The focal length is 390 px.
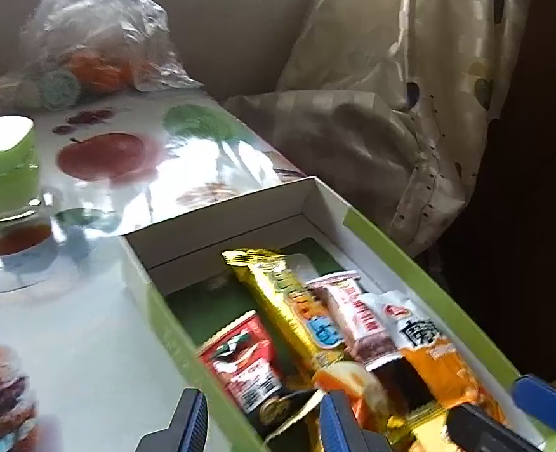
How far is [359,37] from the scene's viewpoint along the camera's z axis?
0.627 metres

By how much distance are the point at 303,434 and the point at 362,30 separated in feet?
2.143

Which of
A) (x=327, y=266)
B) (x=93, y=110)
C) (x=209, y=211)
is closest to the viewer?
(x=209, y=211)

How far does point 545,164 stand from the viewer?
2.265 ft

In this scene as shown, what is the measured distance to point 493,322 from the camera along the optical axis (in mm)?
832

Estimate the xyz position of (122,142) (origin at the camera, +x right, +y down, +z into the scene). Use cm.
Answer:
(-14.3, -8.3, 34.2)

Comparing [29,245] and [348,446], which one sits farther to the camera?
[29,245]

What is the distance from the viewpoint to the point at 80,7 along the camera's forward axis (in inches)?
12.64

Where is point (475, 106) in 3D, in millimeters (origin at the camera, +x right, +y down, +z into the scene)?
(306, -199, 539)

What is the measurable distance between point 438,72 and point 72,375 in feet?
1.936

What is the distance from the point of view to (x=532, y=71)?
1.938ft

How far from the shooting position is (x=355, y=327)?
197mm

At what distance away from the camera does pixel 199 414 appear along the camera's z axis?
0.099 m

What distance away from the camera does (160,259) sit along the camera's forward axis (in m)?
0.229

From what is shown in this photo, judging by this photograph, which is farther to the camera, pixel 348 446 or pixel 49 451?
pixel 49 451

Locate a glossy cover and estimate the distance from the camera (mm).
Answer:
(86, 358), 177 mm

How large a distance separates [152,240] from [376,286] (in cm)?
14.9

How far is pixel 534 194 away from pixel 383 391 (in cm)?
80.7
